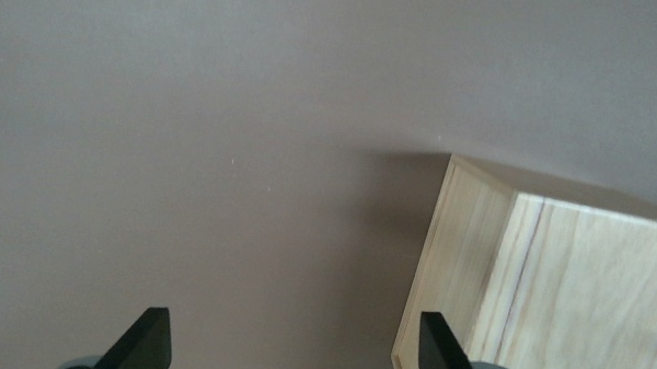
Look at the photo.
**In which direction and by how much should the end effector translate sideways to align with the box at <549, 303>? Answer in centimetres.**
right: 24.8

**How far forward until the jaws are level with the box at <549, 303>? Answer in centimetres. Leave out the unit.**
27.0

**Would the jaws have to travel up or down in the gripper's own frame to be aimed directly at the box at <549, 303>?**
down

